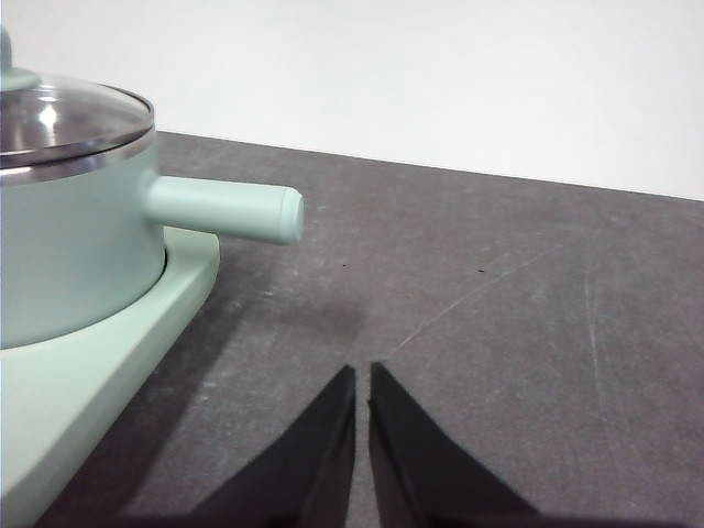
What distance is the surface at (190, 339) from the camera at? Give it in centimeters. Leave out the unit. -> 33.9
Any steamer in view? (yes/no) -> Yes
Which sits closer to the camera, the surface at (319, 242) or the surface at (548, 499), in this frame? -> surface at (548, 499)
